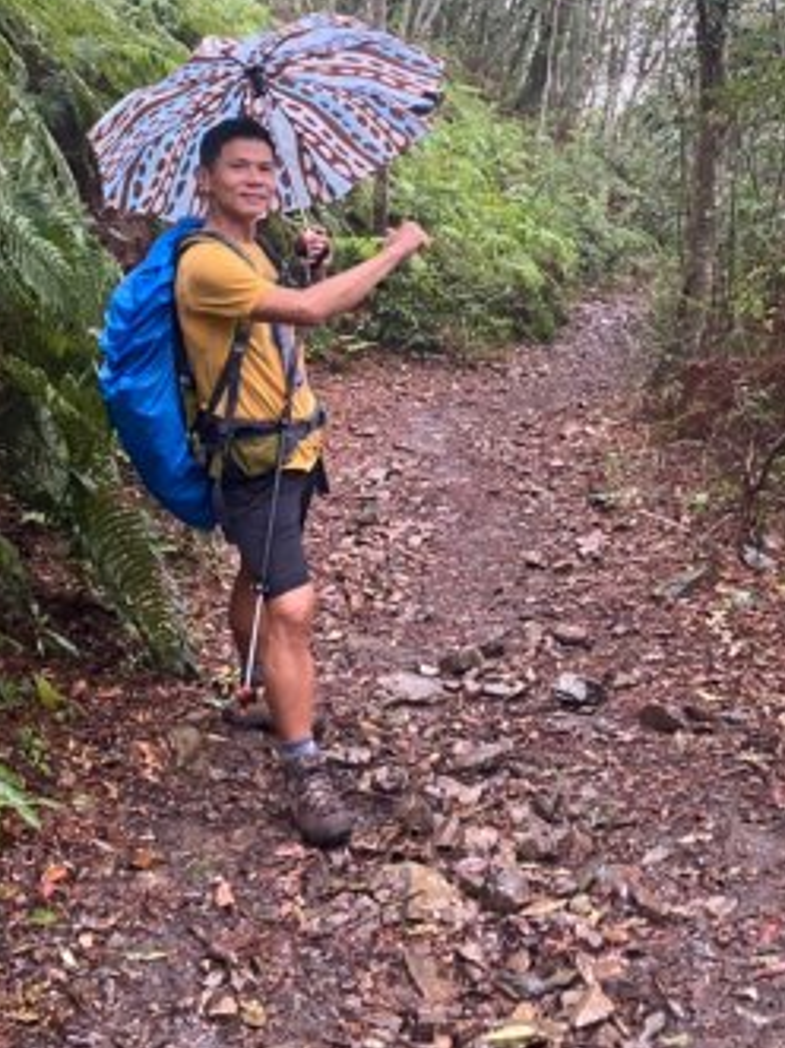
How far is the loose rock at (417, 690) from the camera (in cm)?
461.7
